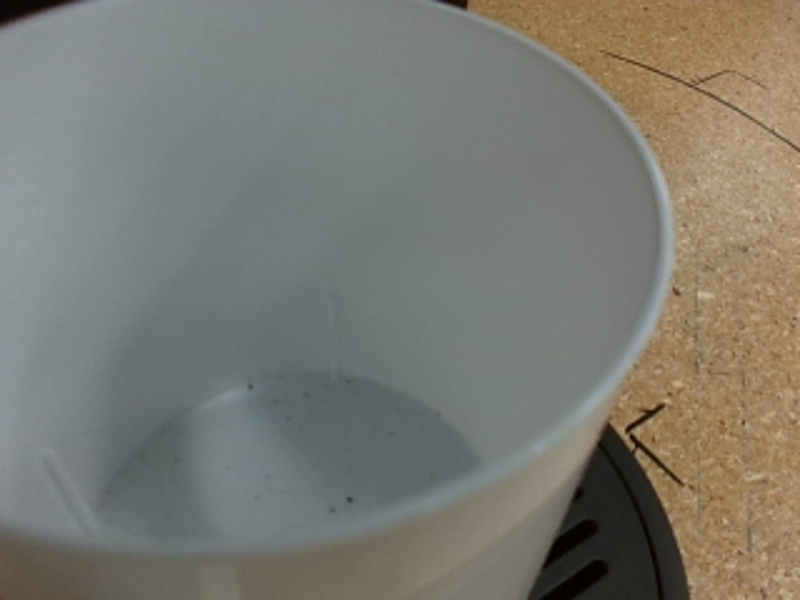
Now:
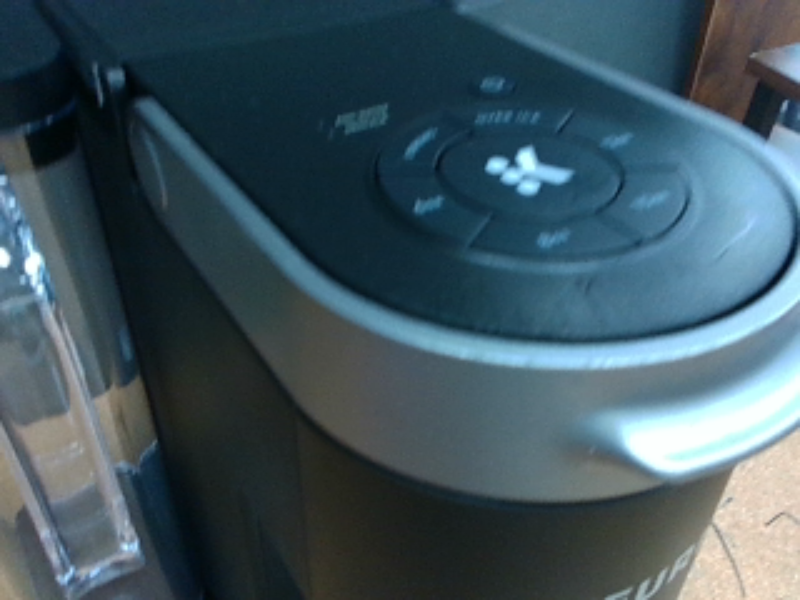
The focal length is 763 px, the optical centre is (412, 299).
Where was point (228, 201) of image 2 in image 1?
out of view
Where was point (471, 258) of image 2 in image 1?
out of view
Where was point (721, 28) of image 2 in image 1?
out of view
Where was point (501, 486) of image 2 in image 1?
out of view
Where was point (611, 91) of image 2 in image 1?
out of view
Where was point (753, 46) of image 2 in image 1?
out of view
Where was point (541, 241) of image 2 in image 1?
out of view
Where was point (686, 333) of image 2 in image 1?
out of view
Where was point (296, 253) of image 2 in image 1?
out of view
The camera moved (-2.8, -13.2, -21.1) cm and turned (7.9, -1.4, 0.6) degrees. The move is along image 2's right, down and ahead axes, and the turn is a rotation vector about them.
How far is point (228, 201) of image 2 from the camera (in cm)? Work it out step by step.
Match in image 1: out of view, so can't triangulate
Estimated depth ≈ 15.6 cm
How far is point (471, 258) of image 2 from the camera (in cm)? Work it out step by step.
Match in image 1: out of view, so can't triangulate
Estimated depth ≈ 13.9 cm
